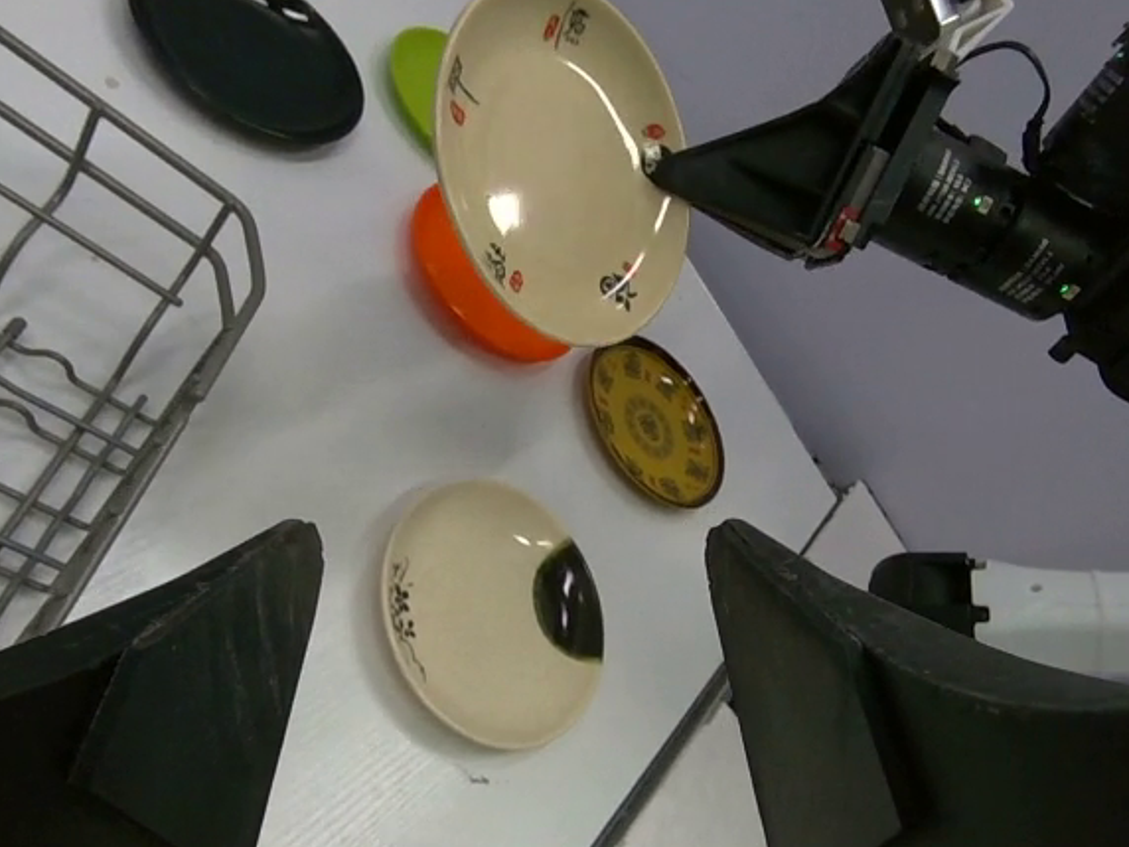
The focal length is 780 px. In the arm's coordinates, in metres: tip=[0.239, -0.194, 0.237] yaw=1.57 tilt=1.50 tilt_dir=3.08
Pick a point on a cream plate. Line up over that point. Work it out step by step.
Cream plate: at (490, 599)
Spot straight below the gripper: (151, 744)
Error right in the picture ≈ 0.160 m
Error up in the picture ≈ 0.102 m
Picture right, in the arm's axes = (cos(yaw), sin(yaw)) = (cos(1.57), sin(1.57)) = (0.001, 1.000)
Picture up, in the arm's axes = (-sin(yaw), cos(yaw)) = (-1.000, 0.001)
Move = error right × picture right + error up × picture up = 0.160 × (0.001, 1.000) + 0.102 × (-1.000, 0.001) = (-0.102, 0.160) m
Target = tip + move = (0.239, -0.194) + (-0.102, 0.160) = (0.137, -0.034) m
Length of the move = √((-0.102)² + 0.160²) = 0.190 m
Lined up to begin with (within 0.02 m)? 0.190 ≥ 0.02, so no
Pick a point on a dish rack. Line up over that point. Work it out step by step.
Dish rack: at (38, 441)
Spot straight below the gripper: (151, 744)
Error right in the picture ≈ -0.075 m
Error up in the picture ≈ 0.108 m
Picture right, in the arm's axes = (cos(yaw), sin(yaw)) = (cos(1.57), sin(1.57)) = (0.001, 1.000)
Picture up, in the arm's axes = (-sin(yaw), cos(yaw)) = (-1.000, 0.001)
Move = error right × picture right + error up × picture up = -0.075 × (0.001, 1.000) + 0.108 × (-1.000, 0.001) = (-0.108, -0.075) m
Target = tip + move = (0.239, -0.194) + (-0.108, -0.075) = (0.131, -0.269) m
Length of the move = √((-0.108)² + (-0.075)²) = 0.131 m
Lined up to begin with (within 0.02 m)? 0.131 ≥ 0.02, so no
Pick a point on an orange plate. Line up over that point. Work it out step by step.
Orange plate: at (451, 275)
Spot straight below the gripper: (151, 744)
Error right in the picture ≈ 0.110 m
Error up in the picture ≈ 0.319 m
Picture right, in the arm's axes = (cos(yaw), sin(yaw)) = (cos(1.57), sin(1.57)) = (0.001, 1.000)
Picture up, in the arm's axes = (-sin(yaw), cos(yaw)) = (-1.000, 0.001)
Move = error right × picture right + error up × picture up = 0.110 × (0.001, 1.000) + 0.319 × (-1.000, 0.001) = (-0.319, 0.110) m
Target = tip + move = (0.239, -0.194) + (-0.319, 0.110) = (-0.080, -0.084) m
Length of the move = √((-0.319)² + 0.110²) = 0.337 m
Lined up to begin with (within 0.02 m)? 0.337 ≥ 0.02, so no
